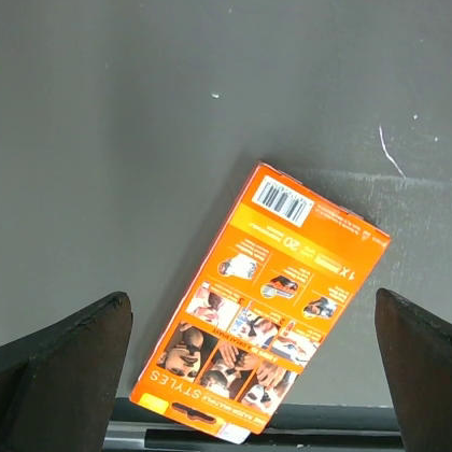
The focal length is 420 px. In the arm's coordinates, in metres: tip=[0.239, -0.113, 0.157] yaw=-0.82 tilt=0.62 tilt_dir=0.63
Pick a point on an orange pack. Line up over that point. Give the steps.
Orange pack: at (292, 256)
Going straight down, the gripper lands at: (238, 229)
Offset right in the image ≈ 0.034 m
Offset up in the image ≈ -0.019 m
Image right, in the arm's axes = (cos(yaw), sin(yaw)) = (cos(-0.82), sin(-0.82)) = (0.682, -0.731)
Image up, in the arm's axes = (-sin(yaw), cos(yaw)) = (0.731, 0.682)
Move = offset right × image right + offset up × image up = 0.034 × (0.682, -0.731) + (-0.019) × (0.731, 0.682) = (0.009, -0.038) m
Goal = tip + move = (0.239, -0.113) + (0.009, -0.038) = (0.248, -0.151) m
Length of the move = √(0.009² + (-0.038)²) = 0.039 m
Lined up to begin with (within 0.02 m)? 0.039 ≥ 0.02, so no
